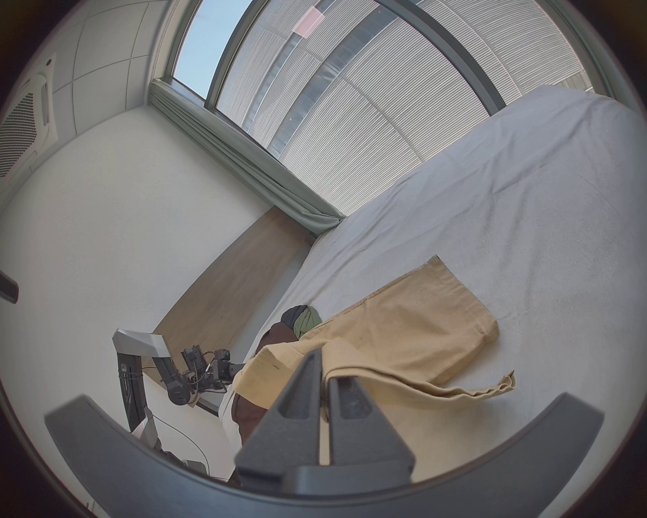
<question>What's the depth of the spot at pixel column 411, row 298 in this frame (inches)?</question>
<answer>Roughly 13 inches.</answer>
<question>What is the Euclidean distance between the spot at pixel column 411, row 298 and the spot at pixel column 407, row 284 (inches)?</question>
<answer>Roughly 2 inches.</answer>
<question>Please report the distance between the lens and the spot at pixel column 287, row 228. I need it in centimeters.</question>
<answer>Roughly 142 centimeters.</answer>
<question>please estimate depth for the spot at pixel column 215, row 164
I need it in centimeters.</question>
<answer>Roughly 123 centimeters.</answer>
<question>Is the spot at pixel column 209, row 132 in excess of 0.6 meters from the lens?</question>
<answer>Yes.</answer>
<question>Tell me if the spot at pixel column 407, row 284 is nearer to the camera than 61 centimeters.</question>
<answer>Yes.</answer>
